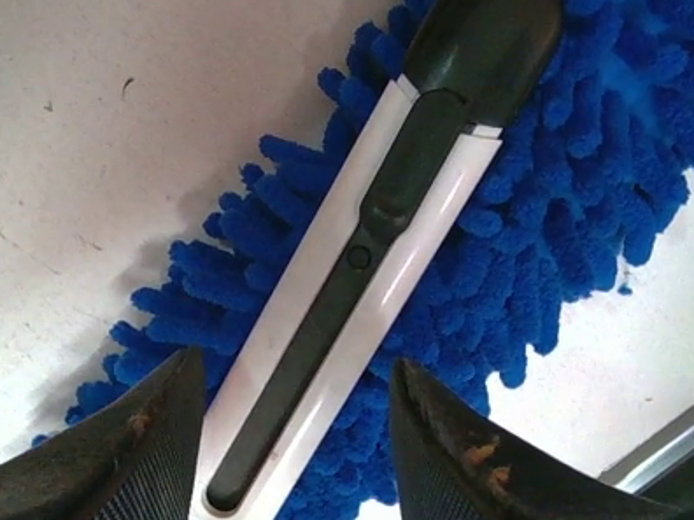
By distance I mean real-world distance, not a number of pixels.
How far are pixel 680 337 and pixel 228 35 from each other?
160mm

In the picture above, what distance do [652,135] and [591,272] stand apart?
36mm

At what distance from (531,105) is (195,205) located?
88mm

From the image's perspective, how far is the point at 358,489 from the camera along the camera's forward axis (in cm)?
18.3

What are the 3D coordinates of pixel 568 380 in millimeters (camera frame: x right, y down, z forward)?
(68, 37, 216)

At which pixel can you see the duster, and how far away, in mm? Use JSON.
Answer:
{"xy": [640, 72], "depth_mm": 157}

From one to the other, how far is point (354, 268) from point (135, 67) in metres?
0.076

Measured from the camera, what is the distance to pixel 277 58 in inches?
7.02

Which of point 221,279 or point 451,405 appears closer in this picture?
point 451,405

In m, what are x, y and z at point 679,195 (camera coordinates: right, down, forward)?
(0.073, -0.014, 0.158)

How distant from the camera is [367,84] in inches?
6.69

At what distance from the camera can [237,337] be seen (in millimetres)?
165

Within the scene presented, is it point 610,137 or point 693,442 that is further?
point 693,442

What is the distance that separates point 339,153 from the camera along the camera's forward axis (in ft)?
0.584

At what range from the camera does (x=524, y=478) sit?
83 mm

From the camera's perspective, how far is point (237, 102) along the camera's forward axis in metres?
0.180

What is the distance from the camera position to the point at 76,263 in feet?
0.606

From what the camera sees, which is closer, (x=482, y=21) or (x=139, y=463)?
(x=139, y=463)
